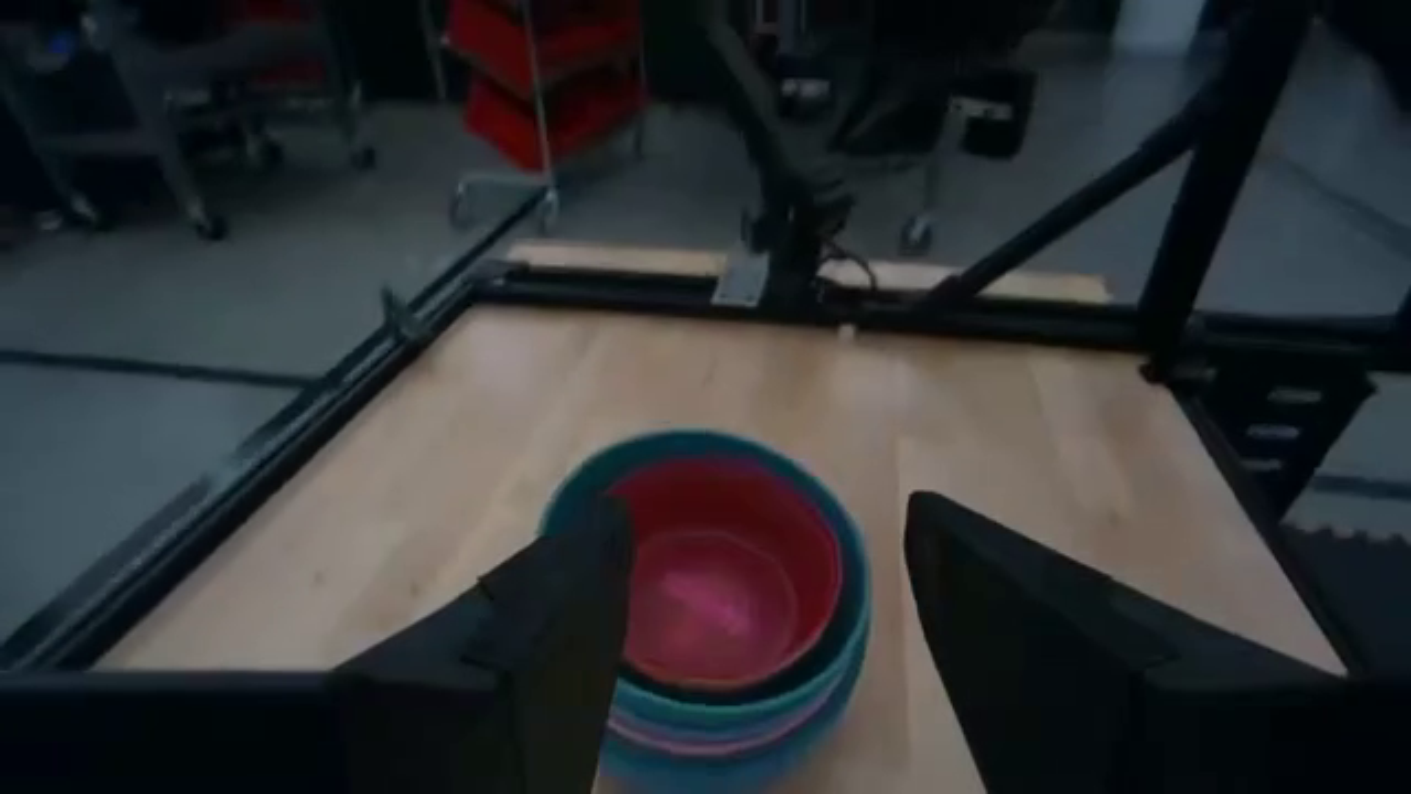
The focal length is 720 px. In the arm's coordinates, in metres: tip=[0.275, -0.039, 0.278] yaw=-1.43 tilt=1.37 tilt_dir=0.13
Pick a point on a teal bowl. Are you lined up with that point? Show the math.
Teal bowl: at (722, 717)
Where the gripper would land if lowered vertically: below the picture
Error right in the picture ~ -0.002 m
Error up in the picture ~ 0.083 m
Picture right, in the arm's axes = (cos(yaw), sin(yaw)) = (cos(-1.43), sin(-1.43)) = (0.140, -0.990)
Picture up, in the arm's axes = (-sin(yaw), cos(yaw)) = (0.990, 0.140)
Move = error right * picture right + error up * picture up = -0.002 * (0.140, -0.990) + 0.083 * (0.990, 0.140) = (0.082, 0.014) m
Goal = tip + move = (0.275, -0.039) + (0.082, 0.014) = (0.357, -0.025) m
Distance to move = sqrt(0.082**2 + 0.014**2) = 0.083 m
Lined up (within 0.02 m)? 0.083 >= 0.02, so no
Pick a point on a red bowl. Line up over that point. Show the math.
Red bowl: at (737, 570)
Where the gripper would land if lowered vertically: below the picture
Error right in the picture ~ 0.008 m
Error up in the picture ~ 0.181 m
Picture right, in the arm's axes = (cos(yaw), sin(yaw)) = (cos(-1.43), sin(-1.43)) = (0.140, -0.990)
Picture up, in the arm's axes = (-sin(yaw), cos(yaw)) = (0.990, 0.140)
Move = error right * picture right + error up * picture up = 0.008 * (0.140, -0.990) + 0.181 * (0.990, 0.140) = (0.180, 0.017) m
Goal = tip + move = (0.275, -0.039) + (0.180, 0.017) = (0.455, -0.022) m
Distance to move = sqrt(0.180**2 + 0.017**2) = 0.181 m
Already lined up (within 0.02 m)? 0.181 >= 0.02, so no
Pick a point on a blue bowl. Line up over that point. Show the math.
Blue bowl: at (781, 759)
Where the gripper would land if lowered vertically: below the picture
Error right in the picture ~ 0.025 m
Error up in the picture ~ 0.093 m
Picture right, in the arm's axes = (cos(yaw), sin(yaw)) = (cos(-1.43), sin(-1.43)) = (0.140, -0.990)
Picture up, in the arm's axes = (-sin(yaw), cos(yaw)) = (0.990, 0.140)
Move = error right * picture right + error up * picture up = 0.025 * (0.140, -0.990) + 0.093 * (0.990, 0.140) = (0.096, -0.012) m
Goal = tip + move = (0.275, -0.039) + (0.096, -0.012) = (0.371, -0.051) m
Distance to move = sqrt(0.096**2 + (-0.012)**2) = 0.097 m
Already lined up (within 0.02 m)? 0.097 >= 0.02, so no
